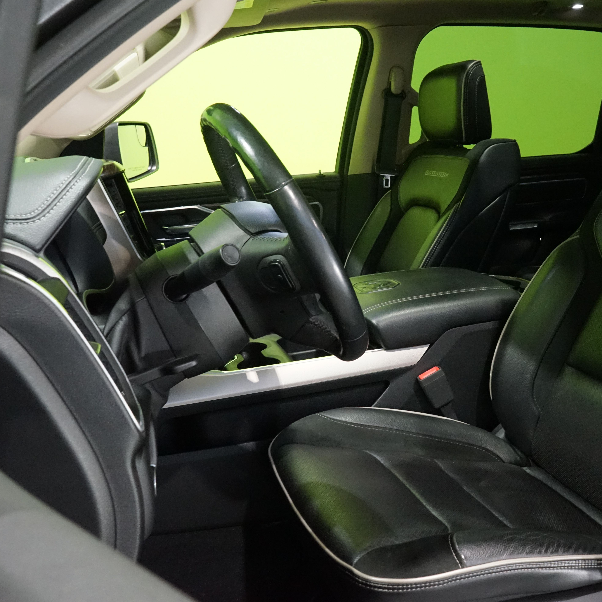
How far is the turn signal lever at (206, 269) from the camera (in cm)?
80.7
